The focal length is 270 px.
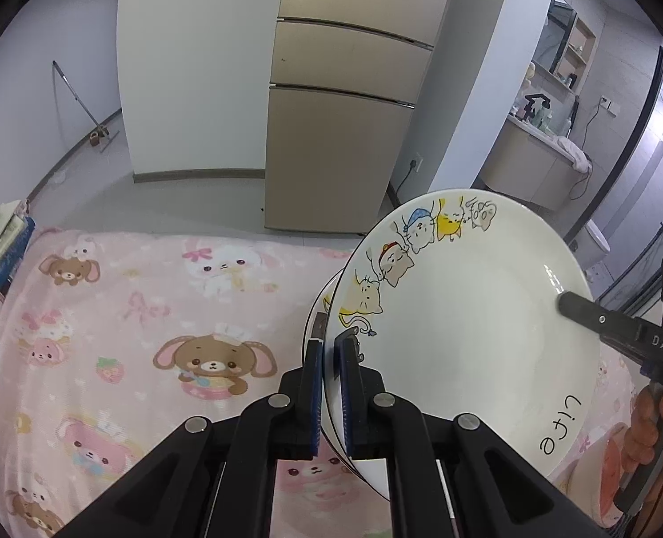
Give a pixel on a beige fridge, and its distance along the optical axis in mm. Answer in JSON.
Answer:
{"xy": [345, 154], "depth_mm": 989}

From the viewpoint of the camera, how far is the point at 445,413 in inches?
5.18

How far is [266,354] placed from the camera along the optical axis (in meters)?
0.193

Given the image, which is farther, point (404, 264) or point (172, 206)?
point (172, 206)

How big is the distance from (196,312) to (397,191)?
5.061 feet

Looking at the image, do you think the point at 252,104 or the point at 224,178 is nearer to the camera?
the point at 252,104

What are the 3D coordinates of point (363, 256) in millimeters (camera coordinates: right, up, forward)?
(16, 6, 139)

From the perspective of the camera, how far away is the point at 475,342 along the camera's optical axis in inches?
5.96

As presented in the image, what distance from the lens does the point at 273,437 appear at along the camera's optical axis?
6.5cm

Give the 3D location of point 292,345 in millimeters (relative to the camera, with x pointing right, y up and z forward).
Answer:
(-30, -58, 201)

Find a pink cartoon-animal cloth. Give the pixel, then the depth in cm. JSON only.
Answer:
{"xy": [153, 332], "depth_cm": 18.4}

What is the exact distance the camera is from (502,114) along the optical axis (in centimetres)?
89.8

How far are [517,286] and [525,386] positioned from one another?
7.2 cm

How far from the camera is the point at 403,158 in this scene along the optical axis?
4.900 feet

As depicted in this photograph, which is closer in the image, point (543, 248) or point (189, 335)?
point (543, 248)

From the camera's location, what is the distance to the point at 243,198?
142.7cm

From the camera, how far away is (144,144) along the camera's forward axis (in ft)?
4.053

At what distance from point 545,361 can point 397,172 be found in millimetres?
1600

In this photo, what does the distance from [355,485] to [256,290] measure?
173mm
